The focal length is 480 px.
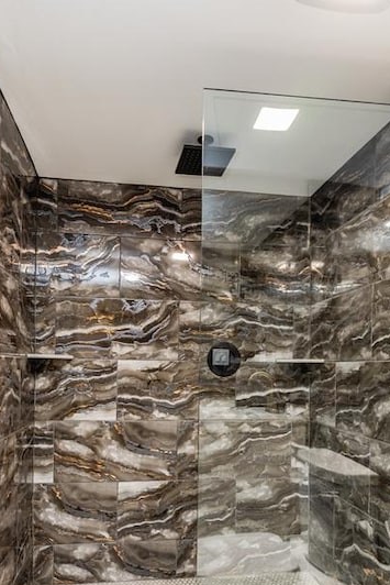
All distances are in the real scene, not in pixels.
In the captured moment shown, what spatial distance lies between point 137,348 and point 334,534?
4.36 ft

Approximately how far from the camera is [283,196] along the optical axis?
2115 millimetres

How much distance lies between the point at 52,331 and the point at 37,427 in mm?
509

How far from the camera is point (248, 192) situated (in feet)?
6.66

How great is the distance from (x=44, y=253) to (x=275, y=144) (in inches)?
51.2

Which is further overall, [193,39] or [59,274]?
[59,274]

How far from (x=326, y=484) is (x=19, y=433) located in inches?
54.8

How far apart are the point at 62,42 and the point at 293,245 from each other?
1147 millimetres

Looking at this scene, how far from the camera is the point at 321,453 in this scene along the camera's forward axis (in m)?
2.03

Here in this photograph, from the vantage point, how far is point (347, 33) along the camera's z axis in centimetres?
155

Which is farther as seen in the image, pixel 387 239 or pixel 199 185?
pixel 199 185

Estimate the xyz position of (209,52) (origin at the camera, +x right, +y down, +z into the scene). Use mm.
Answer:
(42, -735, 1650)

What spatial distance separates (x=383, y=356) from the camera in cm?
176

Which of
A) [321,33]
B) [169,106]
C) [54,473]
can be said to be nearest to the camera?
[321,33]

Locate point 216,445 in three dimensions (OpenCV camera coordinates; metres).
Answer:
(0.09, 0.67, 1.97)

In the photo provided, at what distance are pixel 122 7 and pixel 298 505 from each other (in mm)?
1926

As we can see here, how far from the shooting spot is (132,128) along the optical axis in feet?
6.96

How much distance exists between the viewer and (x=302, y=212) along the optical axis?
2152 millimetres

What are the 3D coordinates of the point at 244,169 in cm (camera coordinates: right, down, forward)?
(19, -47, 201)

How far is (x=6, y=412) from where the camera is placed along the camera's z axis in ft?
5.93

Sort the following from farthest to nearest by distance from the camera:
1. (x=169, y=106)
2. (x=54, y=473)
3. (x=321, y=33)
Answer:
1. (x=54, y=473)
2. (x=169, y=106)
3. (x=321, y=33)

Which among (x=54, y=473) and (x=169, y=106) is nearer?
(x=169, y=106)

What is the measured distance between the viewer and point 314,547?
1955 mm
